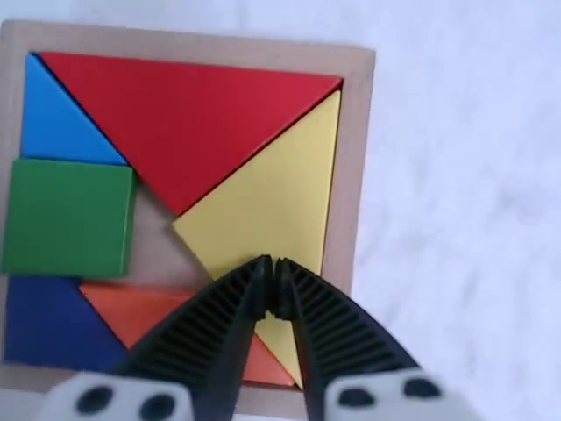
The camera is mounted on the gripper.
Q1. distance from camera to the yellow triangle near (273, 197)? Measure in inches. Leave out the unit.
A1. 5.0

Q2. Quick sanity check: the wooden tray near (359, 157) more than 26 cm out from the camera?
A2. no

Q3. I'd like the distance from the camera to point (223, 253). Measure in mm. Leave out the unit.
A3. 127

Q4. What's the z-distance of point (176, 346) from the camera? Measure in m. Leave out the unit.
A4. 0.090

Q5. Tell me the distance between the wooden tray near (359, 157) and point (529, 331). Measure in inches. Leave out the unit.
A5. 3.2

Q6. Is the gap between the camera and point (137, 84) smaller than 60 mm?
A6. no

